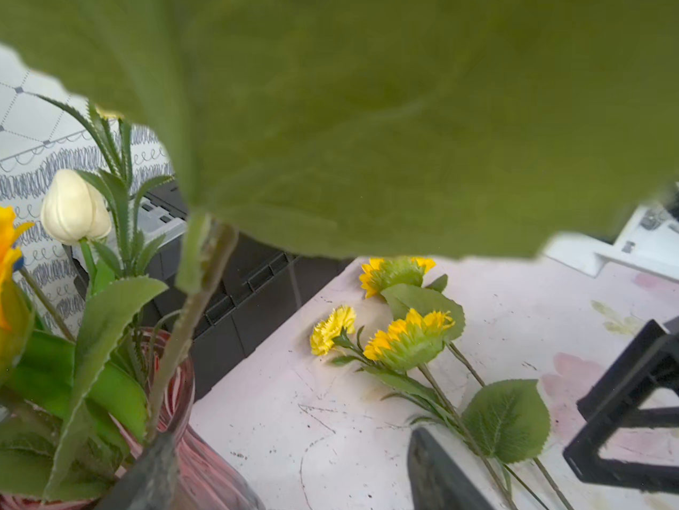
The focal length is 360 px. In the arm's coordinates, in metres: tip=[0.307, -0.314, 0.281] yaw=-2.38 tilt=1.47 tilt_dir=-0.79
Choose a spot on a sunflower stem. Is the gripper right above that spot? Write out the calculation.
Sunflower stem: pixel (186, 334)
Going straight down, the gripper lands: below the picture
Gap right in the picture ≈ -0.021 m
Gap up in the picture ≈ 0.011 m
Picture right, in the arm's axes = (cos(yaw), sin(yaw)) = (cos(-2.38), sin(-2.38)) = (-0.724, -0.690)
Picture up, in the arm's axes = (-sin(yaw), cos(yaw)) = (0.690, -0.724)
Move = gap right × picture right + gap up × picture up = -0.021 × (-0.724, -0.690) + 0.011 × (0.690, -0.724) = (0.023, 0.007) m
Goal = tip + move = (0.307, -0.314) + (0.023, 0.007) = (0.330, -0.307) m
Distance to move = √(0.023² + 0.007²) = 0.024 m
Lined up (within 0.02 m)? 0.024 ≥ 0.02, so no
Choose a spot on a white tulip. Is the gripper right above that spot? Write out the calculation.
White tulip: pixel (75, 206)
Going straight down, the gripper lands: below the picture
Gap right in the picture ≈ -0.124 m
Gap up in the picture ≈ 0.135 m
Picture right, in the arm's axes = (cos(yaw), sin(yaw)) = (cos(-2.38), sin(-2.38)) = (-0.724, -0.690)
Picture up, in the arm's axes = (-sin(yaw), cos(yaw)) = (0.690, -0.724)
Move = gap right × picture right + gap up × picture up = -0.124 × (-0.724, -0.690) + 0.135 × (0.690, -0.724) = (0.183, -0.012) m
Goal = tip + move = (0.307, -0.314) + (0.183, -0.012) = (0.490, -0.326) m
Distance to move = √(0.183² + (-0.012)²) = 0.183 m
Lined up (within 0.02 m)? 0.183 ≥ 0.02, so no
